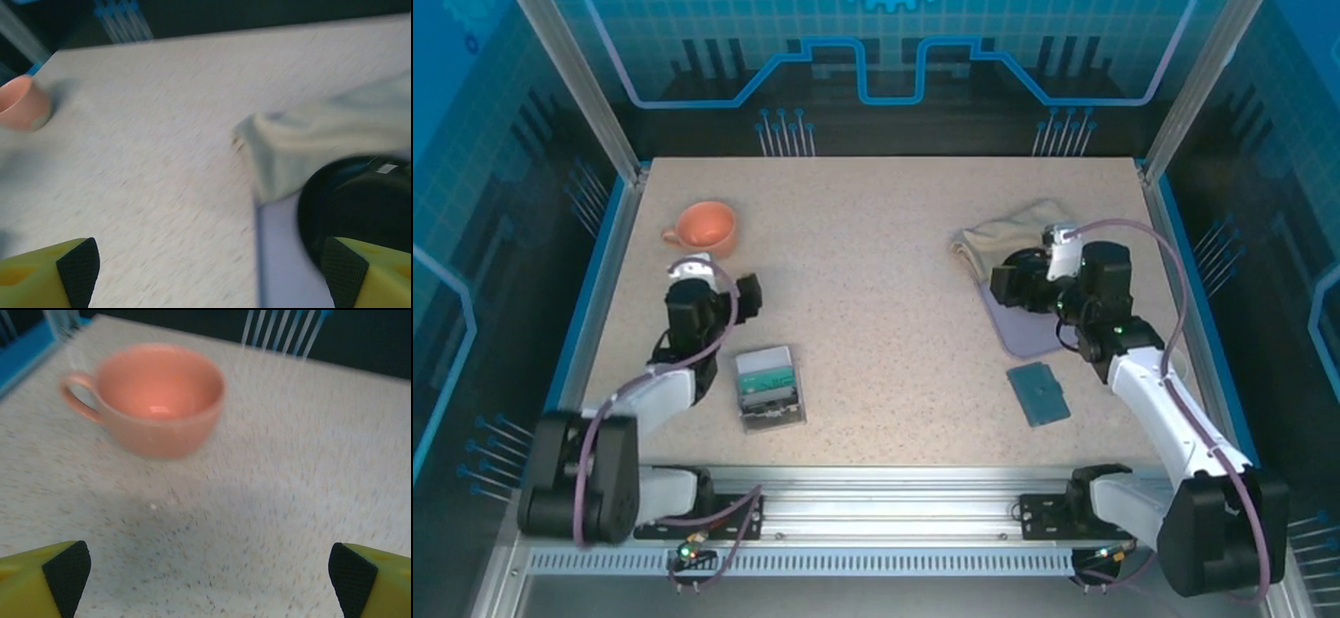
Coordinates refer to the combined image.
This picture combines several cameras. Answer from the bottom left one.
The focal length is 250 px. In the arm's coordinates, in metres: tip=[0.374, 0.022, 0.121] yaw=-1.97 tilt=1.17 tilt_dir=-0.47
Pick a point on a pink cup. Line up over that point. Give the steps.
Pink cup: pixel (158, 400)
Where the gripper would land: (184, 609)
Error right in the picture: about -0.045 m
Error up in the picture: about 0.196 m
Picture right, in the arm's axes = (cos(yaw), sin(yaw)) = (cos(-1.97), sin(-1.97)) = (-0.389, -0.921)
Picture up, in the arm's axes = (-sin(yaw), cos(yaw)) = (0.921, -0.389)
Move = error right * picture right + error up * picture up = -0.045 * (-0.389, -0.921) + 0.196 * (0.921, -0.389) = (0.198, -0.035) m
New position = tip + move = (0.374, 0.022) + (0.198, -0.035) = (0.572, -0.013) m
Length of the move = sqrt(0.198^2 + (-0.035)^2) = 0.201 m
Lined up before the move (within 0.02 m)? 0.201 >= 0.02, so no
